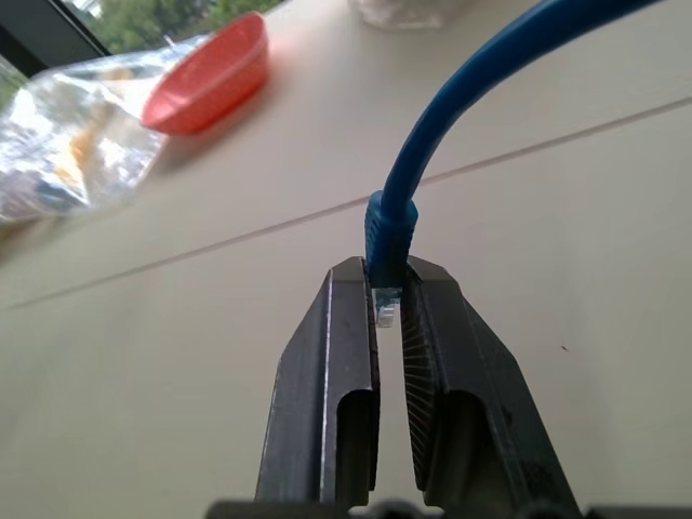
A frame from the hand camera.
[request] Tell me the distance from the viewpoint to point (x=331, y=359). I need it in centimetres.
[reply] 6.5
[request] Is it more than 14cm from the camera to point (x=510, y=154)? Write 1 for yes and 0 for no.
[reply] 1
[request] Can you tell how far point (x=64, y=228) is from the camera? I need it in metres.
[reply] 0.457
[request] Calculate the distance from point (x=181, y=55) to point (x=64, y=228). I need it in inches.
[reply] 9.1
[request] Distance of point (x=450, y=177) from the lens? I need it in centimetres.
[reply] 20.7
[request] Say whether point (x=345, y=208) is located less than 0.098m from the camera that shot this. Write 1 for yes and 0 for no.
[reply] 0
